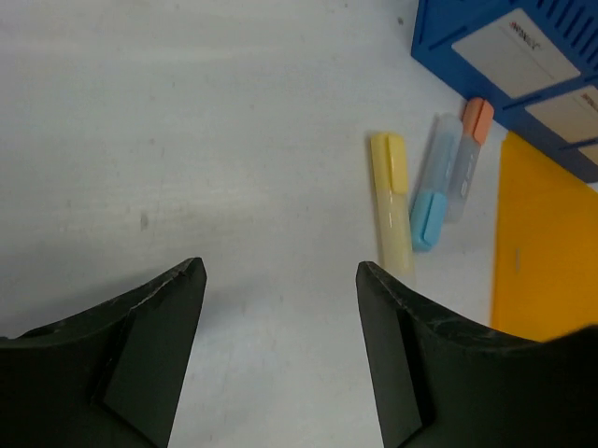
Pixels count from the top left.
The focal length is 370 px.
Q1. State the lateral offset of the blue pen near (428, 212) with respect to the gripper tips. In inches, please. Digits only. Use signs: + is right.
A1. 4.2

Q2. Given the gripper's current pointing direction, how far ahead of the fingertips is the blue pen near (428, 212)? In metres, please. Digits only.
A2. 0.100

